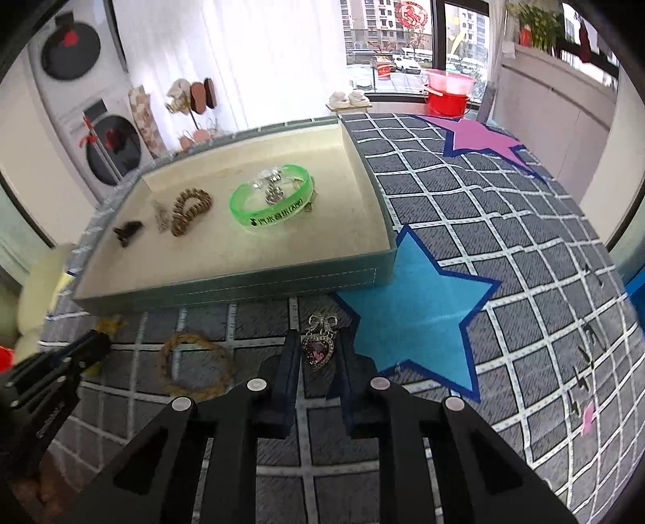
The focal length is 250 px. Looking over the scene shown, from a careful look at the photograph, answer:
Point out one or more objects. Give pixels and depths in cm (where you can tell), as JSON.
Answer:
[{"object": "purple heart pendant", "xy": [319, 349], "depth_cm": 12.9}, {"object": "red bucket", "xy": [448, 95], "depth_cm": 115.2}, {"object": "grey-green tray", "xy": [226, 288], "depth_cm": 14.7}, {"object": "pink star", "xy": [480, 139], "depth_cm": 26.8}, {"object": "blue star", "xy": [419, 319], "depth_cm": 14.2}, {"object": "green bangle", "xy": [272, 200]}]

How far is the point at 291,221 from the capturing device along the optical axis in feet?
0.659

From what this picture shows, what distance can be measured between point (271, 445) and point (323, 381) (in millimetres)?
48

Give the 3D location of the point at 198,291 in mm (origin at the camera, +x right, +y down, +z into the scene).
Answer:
(-75, 10, 148)

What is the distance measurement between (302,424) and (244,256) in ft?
0.418

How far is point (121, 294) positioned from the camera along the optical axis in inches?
5.69

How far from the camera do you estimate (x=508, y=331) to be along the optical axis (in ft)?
0.407

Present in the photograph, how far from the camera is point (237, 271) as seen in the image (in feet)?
0.589

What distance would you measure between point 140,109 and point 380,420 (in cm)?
197.7

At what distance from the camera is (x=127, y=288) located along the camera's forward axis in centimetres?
18.7

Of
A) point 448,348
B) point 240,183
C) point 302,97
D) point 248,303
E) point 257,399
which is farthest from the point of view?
point 302,97

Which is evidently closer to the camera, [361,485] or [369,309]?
[361,485]

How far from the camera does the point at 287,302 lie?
0.529ft

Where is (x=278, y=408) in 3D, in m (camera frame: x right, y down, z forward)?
(-0.011, 0.040, 0.065)

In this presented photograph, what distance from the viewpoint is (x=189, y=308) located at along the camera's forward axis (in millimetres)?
168

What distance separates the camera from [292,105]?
1.458 meters

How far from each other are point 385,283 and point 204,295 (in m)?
0.119

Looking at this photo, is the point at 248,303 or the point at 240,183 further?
the point at 240,183
